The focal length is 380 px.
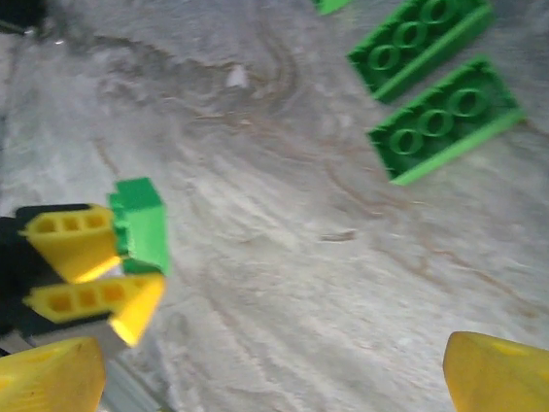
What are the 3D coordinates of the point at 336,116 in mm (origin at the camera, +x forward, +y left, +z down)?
(240, -39, -57)

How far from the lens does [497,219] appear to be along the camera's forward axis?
18.4 centimetres

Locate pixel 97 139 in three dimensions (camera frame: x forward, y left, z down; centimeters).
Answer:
(43.0, 20.2, -7.6)

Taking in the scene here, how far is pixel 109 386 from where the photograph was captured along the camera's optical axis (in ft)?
1.331

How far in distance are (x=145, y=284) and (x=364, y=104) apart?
6.39 inches

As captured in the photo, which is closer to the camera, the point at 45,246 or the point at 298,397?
the point at 45,246

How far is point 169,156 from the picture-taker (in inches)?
13.62

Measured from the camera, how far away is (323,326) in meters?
0.243

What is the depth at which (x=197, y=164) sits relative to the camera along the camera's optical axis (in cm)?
32.2

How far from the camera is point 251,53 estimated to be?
11.27 inches

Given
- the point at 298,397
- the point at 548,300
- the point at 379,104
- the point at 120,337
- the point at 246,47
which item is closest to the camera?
the point at 548,300

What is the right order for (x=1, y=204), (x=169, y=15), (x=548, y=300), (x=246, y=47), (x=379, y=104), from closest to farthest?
(x=548, y=300), (x=379, y=104), (x=246, y=47), (x=169, y=15), (x=1, y=204)

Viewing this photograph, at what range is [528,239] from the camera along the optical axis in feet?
0.578

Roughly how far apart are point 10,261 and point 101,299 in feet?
0.193

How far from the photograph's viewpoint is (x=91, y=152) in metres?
0.438

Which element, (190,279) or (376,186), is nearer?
(376,186)

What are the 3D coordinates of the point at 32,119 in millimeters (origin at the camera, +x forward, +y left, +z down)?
(553, 358, -129)

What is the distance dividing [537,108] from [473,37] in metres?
0.047

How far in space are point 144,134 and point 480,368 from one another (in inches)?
13.99

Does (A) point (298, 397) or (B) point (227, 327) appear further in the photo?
(B) point (227, 327)

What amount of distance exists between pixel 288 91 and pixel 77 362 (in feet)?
0.727

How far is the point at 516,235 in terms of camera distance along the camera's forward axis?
0.179 metres

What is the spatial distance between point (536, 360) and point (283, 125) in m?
0.216
